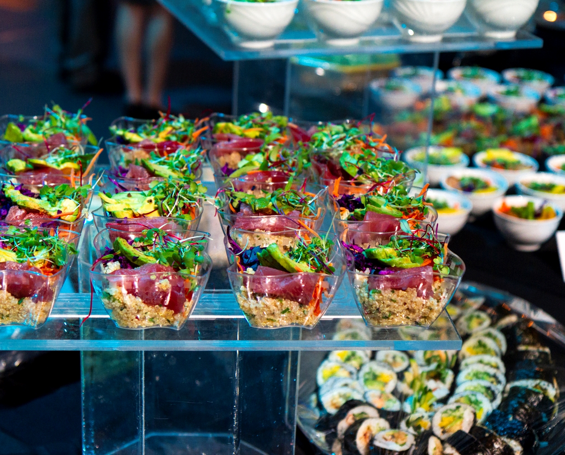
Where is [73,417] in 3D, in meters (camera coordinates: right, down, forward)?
(-0.65, 0.59, 1.96)

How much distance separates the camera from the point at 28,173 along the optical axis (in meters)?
1.95

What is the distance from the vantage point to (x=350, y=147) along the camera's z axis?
2.17 meters

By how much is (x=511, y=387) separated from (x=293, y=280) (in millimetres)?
1002

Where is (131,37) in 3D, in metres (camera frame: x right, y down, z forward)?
(-1.34, -1.69, 5.61)

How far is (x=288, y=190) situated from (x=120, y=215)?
472 millimetres

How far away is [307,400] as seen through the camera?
198 centimetres

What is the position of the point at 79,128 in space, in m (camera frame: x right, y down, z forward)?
(-0.75, -0.37, 2.34)

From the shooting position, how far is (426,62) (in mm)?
3918

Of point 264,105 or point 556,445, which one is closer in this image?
point 556,445

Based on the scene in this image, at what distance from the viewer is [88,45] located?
6.48 m

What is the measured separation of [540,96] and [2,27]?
222 inches

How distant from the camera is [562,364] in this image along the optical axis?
2.04 meters

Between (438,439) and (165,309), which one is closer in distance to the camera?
(165,309)

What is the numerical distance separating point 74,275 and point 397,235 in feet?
2.68

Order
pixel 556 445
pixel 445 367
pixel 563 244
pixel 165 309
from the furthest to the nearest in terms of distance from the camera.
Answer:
pixel 563 244 → pixel 445 367 → pixel 556 445 → pixel 165 309

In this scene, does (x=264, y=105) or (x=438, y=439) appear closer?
(x=438, y=439)

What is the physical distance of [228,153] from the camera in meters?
2.19

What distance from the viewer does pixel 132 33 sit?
5.61 meters

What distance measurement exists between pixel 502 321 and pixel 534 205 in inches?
35.2

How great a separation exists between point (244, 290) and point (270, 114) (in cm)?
114

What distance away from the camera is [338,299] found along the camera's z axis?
156 cm

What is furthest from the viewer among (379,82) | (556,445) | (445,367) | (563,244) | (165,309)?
(379,82)
